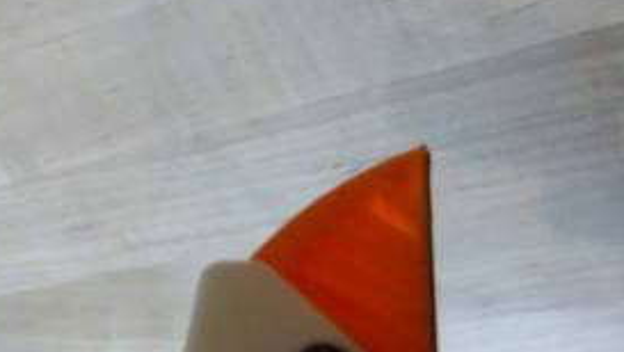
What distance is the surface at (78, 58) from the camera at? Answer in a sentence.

The camera sees the surface at (78, 58) at a depth of 30.2 cm.

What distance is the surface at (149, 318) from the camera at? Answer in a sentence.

The camera sees the surface at (149, 318) at a depth of 34.6 cm.

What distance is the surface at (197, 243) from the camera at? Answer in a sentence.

The camera sees the surface at (197, 243) at a depth of 31.9 cm.

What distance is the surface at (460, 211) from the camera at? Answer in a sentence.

The camera sees the surface at (460, 211) at a depth of 27.1 cm.

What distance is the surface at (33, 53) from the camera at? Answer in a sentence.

The camera sees the surface at (33, 53) at a depth of 30.9 cm.

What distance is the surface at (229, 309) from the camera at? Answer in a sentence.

The camera sees the surface at (229, 309) at a depth of 12.9 cm.

